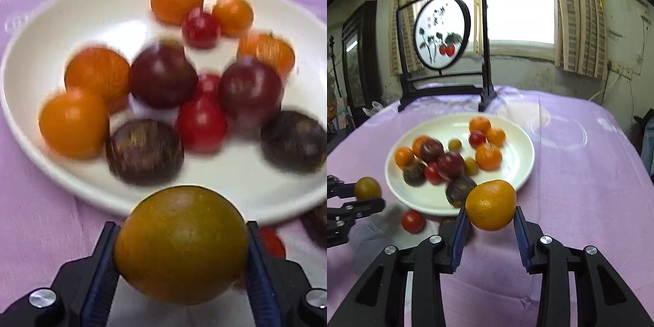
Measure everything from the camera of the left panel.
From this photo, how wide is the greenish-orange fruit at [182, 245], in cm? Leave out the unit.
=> 3.9
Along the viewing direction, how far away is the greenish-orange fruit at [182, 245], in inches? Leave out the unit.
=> 3.7
